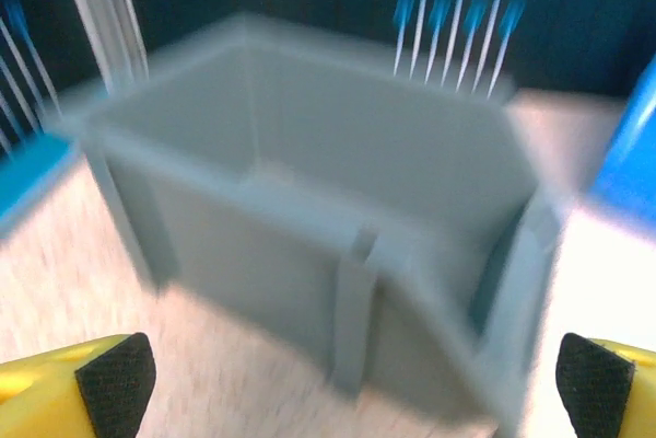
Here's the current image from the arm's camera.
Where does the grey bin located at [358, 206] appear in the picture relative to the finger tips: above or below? In the picture, the grey bin located at [358, 206] is above the finger tips.
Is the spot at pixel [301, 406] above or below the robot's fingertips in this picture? The spot at pixel [301, 406] appears below the robot's fingertips in the picture.
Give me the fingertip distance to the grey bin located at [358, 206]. About 24.3 centimetres from the grey bin.
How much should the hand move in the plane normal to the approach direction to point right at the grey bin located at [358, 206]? Move the gripper 0.1 centimetres to the right and 8.1 centimetres down.
